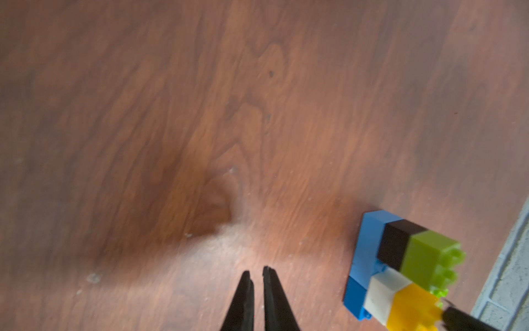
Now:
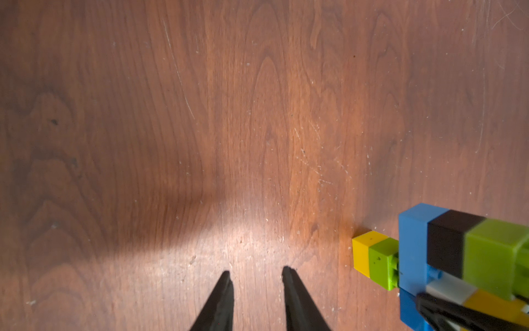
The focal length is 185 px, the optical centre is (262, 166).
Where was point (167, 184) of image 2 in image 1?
[315, 166]
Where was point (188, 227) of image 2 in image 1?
[312, 210]
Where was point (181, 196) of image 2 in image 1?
[319, 180]
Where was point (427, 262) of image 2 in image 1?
moved
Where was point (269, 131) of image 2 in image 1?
[388, 150]
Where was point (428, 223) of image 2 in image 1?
moved
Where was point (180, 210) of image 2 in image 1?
[313, 193]
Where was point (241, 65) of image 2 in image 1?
[396, 87]
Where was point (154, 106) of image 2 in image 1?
[335, 94]
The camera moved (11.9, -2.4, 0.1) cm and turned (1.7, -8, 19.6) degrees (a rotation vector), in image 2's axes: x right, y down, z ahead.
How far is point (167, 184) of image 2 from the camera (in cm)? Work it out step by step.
Match in image 1: (315, 166)
Lens distortion: small
Corrected for the turn = (315, 166) rotated by (-1.7, 8, -19.6) degrees = (341, 148)
Parallax in x = 341 - 167 = 174 px
Pixels from centre = 341 - 262 = 79 px
Depth = (focal length · move right - pixels from centre · move ahead) / parallax = (185 · 11.9 - 79 · 0.1) / 174 = (2201.5 - 7.9) / 174 = 2193.6 / 174 = 12.6 cm
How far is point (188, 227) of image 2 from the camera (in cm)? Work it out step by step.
Match in image 1: (312, 210)
Lens distortion: small
Corrected for the turn = (312, 210) rotated by (-1.7, 8, -19.6) degrees = (355, 193)
Parallax in x = 355 - 188 = 167 px
Pixels from centre = 355 - 262 = 93 px
Depth = (focal length · move right - pixels from centre · move ahead) / parallax = (185 · 11.9 - 93 · 0.1) / 167 = (2201.5 - 9.3) / 167 = 2192.2 / 167 = 13.1 cm
